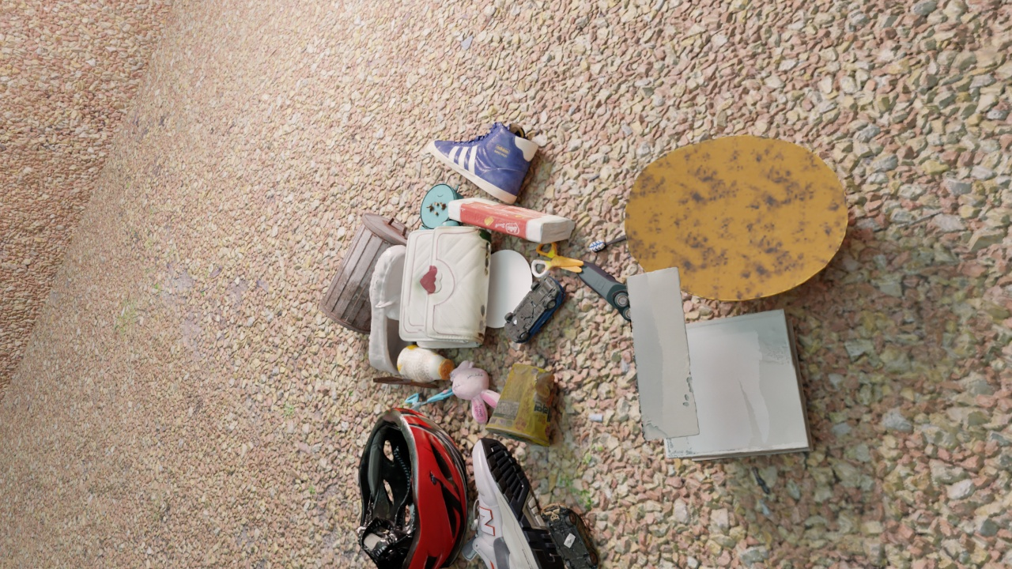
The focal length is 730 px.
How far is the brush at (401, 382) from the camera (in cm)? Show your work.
Opposite edges: (372, 379), (438, 385)
Physical size parallel to the image plane ≈ 11.1 cm
Apparent size = √((438 − 372)² + (385 − 379)²) = 66 px
Distance from the camera = focal length × physical size ÷ apparent size = 730 × 11.1 ÷ 66 = 122.8 cm
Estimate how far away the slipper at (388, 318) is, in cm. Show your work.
Opposite edges: (393, 245), (392, 375)
Physical size parallel to the image plane ≈ 23.1 cm
Apparent size = √((393 − 392)² + (375 − 245)²) = 130 px
Distance from the camera = focal length × physical size ÷ apparent size = 730 × 23.1 ÷ 130 = 129.7 cm
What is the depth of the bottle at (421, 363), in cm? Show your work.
Opposite edges: (397, 357), (450, 375)
Physical size parallel to the image plane ≈ 9.7 cm
Apparent size = √((450 − 397)² + (375 − 357)²) = 56 px
Distance from the camera = focal length × physical size ÷ apparent size = 730 × 9.7 ÷ 56 = 126.4 cm
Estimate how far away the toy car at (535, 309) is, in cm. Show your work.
Opposite edges: (558, 282), (509, 339)
Physical size parallel to the image plane ≈ 11.9 cm
Apparent size = √((558 − 509)² + (339 − 282)²) = 75 px
Distance from the camera = focal length × physical size ÷ apparent size = 730 × 11.9 ÷ 75 = 115.8 cm
